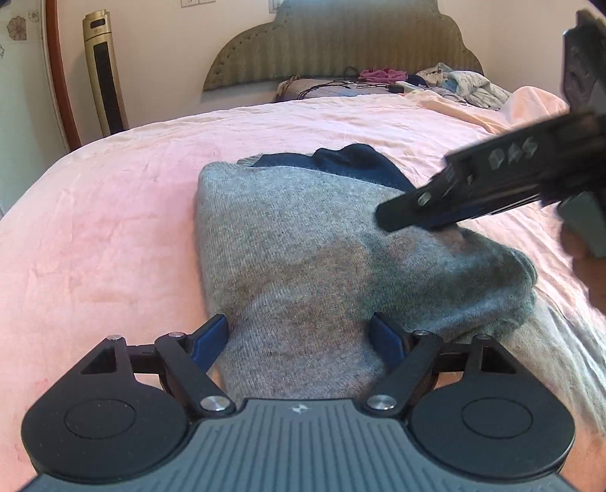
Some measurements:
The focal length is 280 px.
1. distance from camera to the pink bed cover @ (x=94, y=211)?
Maybe 31.4 centimeters.
2. Say the depth of the surface at (x=399, y=386).
Roughly 6.5 centimeters.
3. Can you tell me whether the surface at (x=271, y=52) or the dark navy panel @ (x=360, y=167) is closer to the camera?
the dark navy panel @ (x=360, y=167)
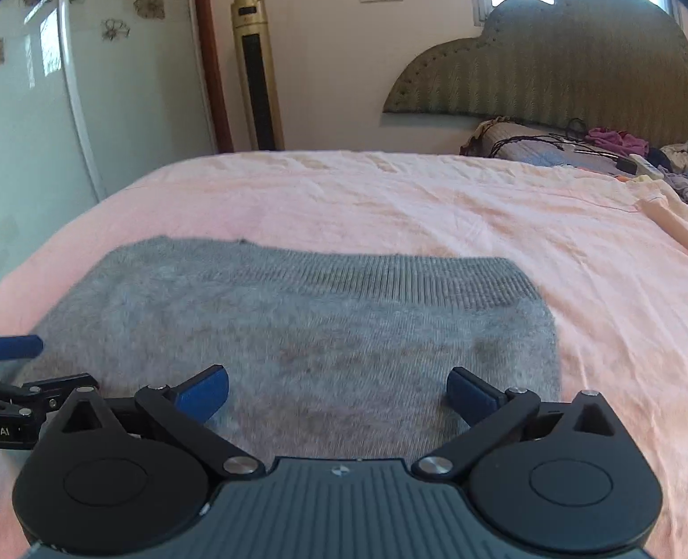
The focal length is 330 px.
4. distance from camera to the headboard @ (x=566, y=69)?
Maybe 86.7 centimeters.
5. Say the depth of the surface at (x=217, y=217).
Roughly 40.1 centimeters.
6. Can you tell me whether the surface at (x=265, y=528) or the surface at (x=441, y=103) is closer to the camera?
the surface at (x=265, y=528)
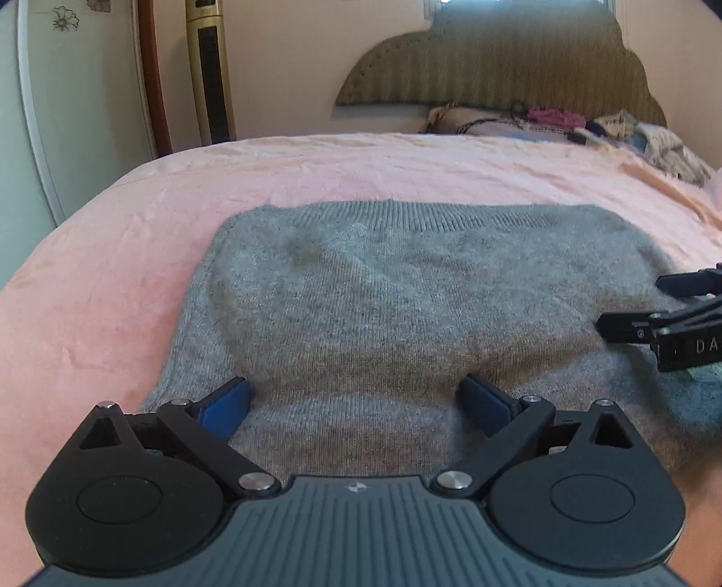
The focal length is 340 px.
7. distance from camera to the grey sweater @ (x=406, y=307)?
Maybe 16.5 centimeters.
8. Say the depth of the pink bed @ (x=113, y=280).
Roughly 21.2 centimeters.
9. Can you tell me whether the surface at (x=487, y=101) or the surface at (x=243, y=274) is closer to the camera?
the surface at (x=243, y=274)
